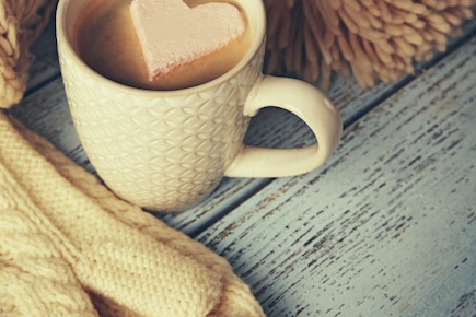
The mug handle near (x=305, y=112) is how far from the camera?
The depth is 46.5 cm.
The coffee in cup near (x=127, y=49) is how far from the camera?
The depth is 48.9 cm.
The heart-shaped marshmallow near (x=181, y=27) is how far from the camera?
The depth is 48.3 cm.
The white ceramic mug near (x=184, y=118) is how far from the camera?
The depth is 45.6 cm.
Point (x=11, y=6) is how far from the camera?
The depth is 50.2 cm.
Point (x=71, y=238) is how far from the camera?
The depth is 49.8 cm.
